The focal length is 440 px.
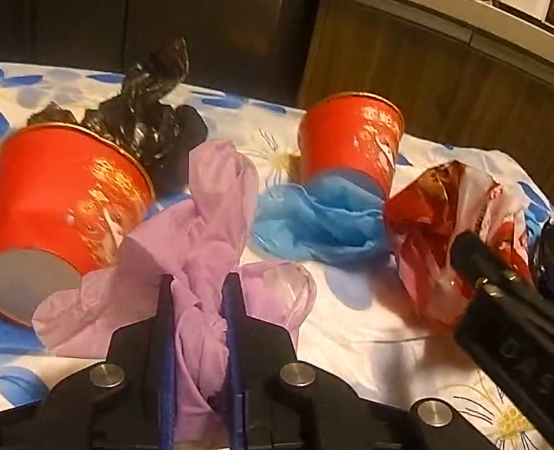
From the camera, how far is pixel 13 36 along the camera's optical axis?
41.17 inches

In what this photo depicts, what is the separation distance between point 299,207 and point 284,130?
0.151 meters

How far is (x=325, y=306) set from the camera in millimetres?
229

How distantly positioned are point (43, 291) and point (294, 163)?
0.723 ft

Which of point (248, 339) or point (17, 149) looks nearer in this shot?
point (248, 339)

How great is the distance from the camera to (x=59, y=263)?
14.5 cm

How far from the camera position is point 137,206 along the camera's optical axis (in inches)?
8.04

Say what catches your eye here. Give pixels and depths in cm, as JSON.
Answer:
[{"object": "crumpled pink plastic bag", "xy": [204, 231], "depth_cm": 12.3}, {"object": "blue bag", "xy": [319, 217], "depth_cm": 24.4}]

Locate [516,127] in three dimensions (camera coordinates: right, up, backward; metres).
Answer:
(0.494, 0.181, -0.795)

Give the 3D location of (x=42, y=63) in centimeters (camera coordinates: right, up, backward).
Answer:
(-63.9, 44.5, -104.6)

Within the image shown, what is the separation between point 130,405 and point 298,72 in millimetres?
939

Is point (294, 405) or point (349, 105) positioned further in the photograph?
point (349, 105)

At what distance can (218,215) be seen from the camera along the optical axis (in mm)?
127

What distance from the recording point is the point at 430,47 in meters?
0.792

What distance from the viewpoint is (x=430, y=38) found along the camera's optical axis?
2.568ft

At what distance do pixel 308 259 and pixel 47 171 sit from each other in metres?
0.147

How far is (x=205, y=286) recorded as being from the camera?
114mm

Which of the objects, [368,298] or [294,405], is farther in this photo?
[368,298]
